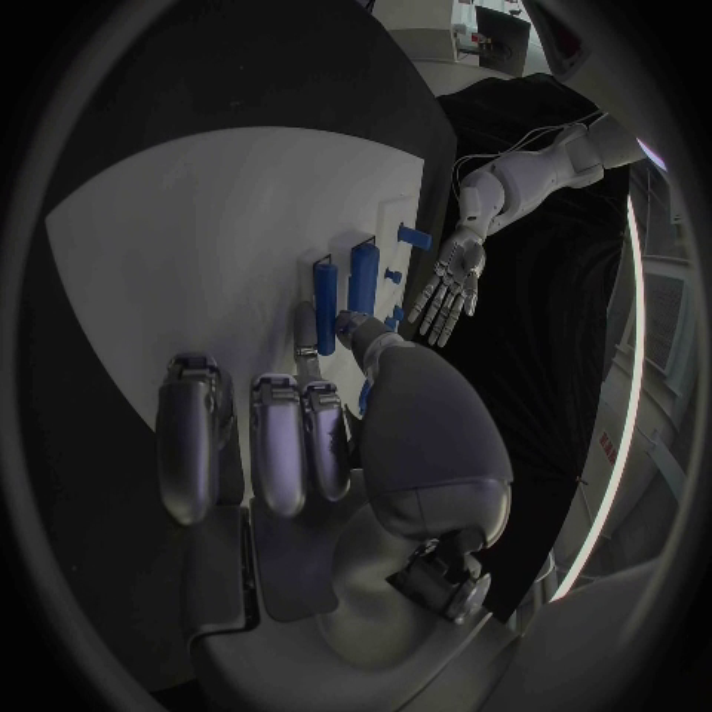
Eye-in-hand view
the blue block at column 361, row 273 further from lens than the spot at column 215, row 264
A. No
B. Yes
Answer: B.
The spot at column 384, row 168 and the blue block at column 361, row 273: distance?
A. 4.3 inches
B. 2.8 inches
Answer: A.
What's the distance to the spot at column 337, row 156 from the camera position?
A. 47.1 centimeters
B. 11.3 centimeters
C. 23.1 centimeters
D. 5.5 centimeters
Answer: B.
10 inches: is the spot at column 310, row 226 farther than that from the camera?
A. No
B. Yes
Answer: A.
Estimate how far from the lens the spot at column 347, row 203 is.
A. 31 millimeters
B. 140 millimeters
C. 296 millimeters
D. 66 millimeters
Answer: B.
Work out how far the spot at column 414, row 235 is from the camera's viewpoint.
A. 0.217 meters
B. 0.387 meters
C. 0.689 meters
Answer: A.
